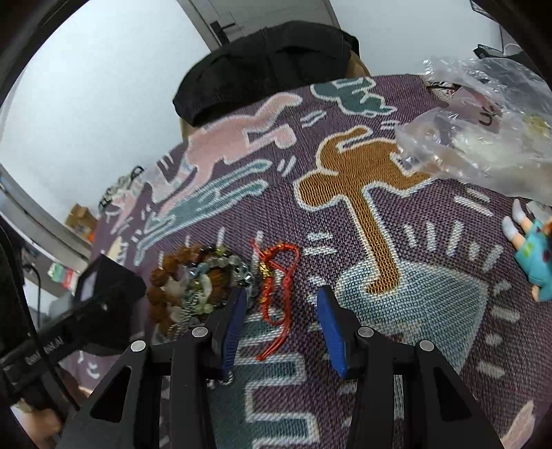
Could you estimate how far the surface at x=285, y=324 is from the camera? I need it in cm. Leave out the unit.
13.8
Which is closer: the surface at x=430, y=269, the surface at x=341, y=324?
surface at x=341, y=324
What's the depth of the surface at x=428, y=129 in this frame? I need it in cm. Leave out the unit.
14.4
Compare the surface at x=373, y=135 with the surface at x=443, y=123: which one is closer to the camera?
surface at x=443, y=123
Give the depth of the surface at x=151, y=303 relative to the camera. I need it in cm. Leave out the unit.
16.5
